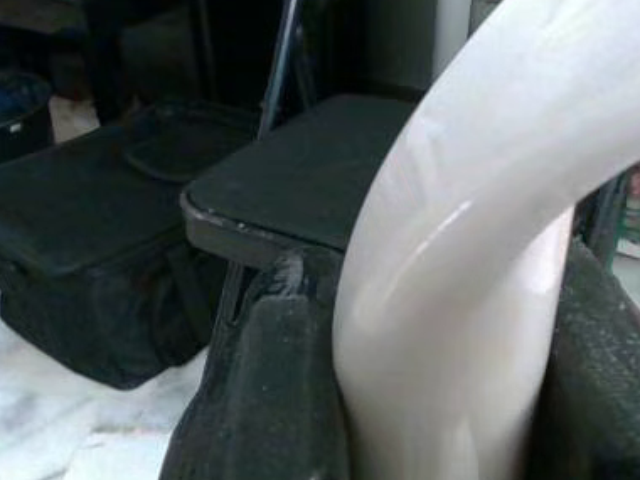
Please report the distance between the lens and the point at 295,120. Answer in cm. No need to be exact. 83 centimetres
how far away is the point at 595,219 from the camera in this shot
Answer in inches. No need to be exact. 26 inches
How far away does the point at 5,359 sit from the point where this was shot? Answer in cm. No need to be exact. 106 centimetres
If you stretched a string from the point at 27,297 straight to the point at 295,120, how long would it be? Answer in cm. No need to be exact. 47 centimetres
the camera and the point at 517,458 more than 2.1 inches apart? Yep
